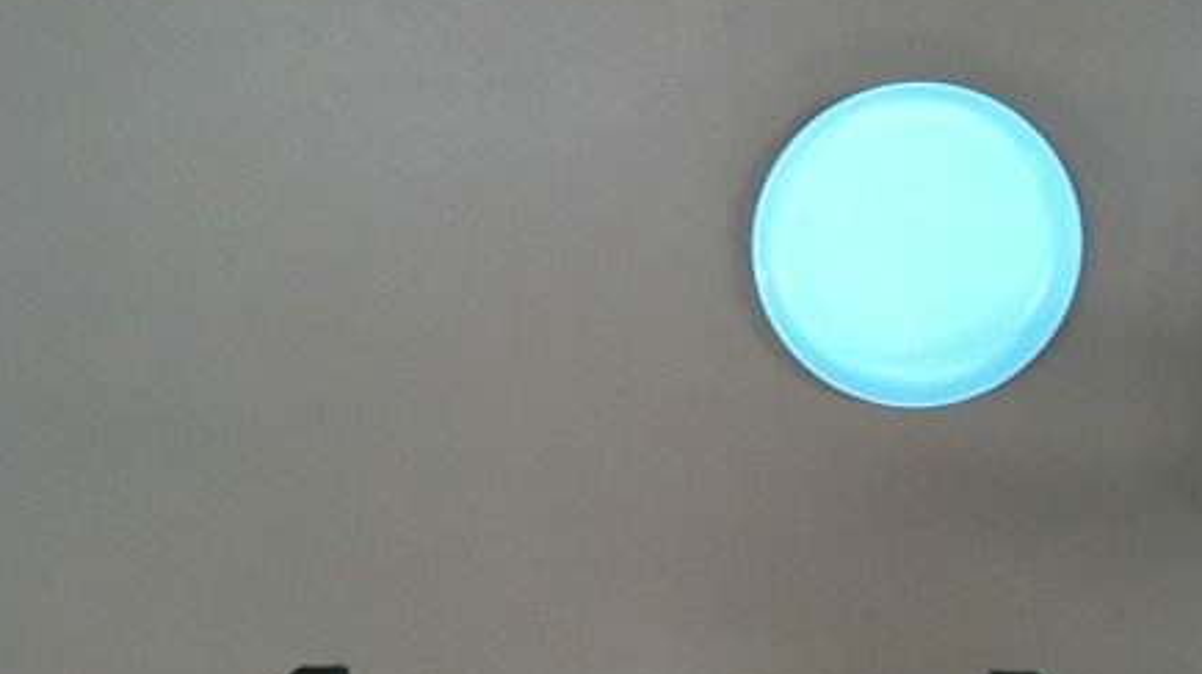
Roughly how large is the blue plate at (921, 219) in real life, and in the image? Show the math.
Real size ≈ 18.7 cm
Opposite edges: (752, 245), (1081, 245)
Size in pixels = 1081 - 752 = 329 px
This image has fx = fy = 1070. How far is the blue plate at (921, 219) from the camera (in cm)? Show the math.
Depth = focal length × real size / size in pixels = 1070 × 18.7 / 329 = 60.8 cm
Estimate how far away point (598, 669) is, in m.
0.676
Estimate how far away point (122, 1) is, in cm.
64.1
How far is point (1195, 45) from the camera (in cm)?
60.4
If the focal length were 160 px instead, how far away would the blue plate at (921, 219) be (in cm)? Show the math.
Depth = focal length × real size / size in pixels = 160 × 18.7 / 329 = 9.1 cm
